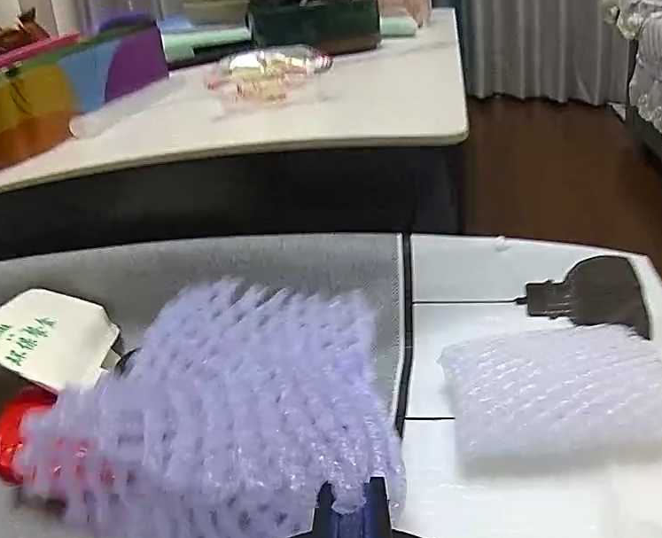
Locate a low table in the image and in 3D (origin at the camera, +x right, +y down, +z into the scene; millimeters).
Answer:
(261, 131), at (-39, -78, 298)

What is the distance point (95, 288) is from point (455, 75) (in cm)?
29.8

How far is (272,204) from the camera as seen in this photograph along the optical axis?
0.951 feet

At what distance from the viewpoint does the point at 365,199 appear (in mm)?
279

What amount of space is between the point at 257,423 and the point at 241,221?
16.4 centimetres

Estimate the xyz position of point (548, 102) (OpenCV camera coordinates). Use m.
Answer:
(0.820, -0.672, 1.927)

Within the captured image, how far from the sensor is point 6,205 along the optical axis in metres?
0.328

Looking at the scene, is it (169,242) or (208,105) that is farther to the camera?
(208,105)

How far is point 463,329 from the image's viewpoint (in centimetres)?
25.7

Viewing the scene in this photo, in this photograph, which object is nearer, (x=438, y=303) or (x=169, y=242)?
(x=438, y=303)

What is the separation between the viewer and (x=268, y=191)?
0.288 metres

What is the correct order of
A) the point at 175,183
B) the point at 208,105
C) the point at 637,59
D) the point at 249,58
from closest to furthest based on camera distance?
the point at 175,183 → the point at 249,58 → the point at 208,105 → the point at 637,59

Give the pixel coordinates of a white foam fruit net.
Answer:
[244, 406]

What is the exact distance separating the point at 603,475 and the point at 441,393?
0.263ft

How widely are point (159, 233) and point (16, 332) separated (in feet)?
0.337

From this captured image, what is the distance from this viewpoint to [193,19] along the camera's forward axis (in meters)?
0.776

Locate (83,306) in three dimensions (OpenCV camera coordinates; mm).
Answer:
(-144, 17, 294)

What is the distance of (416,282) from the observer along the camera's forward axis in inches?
10.49

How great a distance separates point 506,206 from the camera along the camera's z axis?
3.693 feet
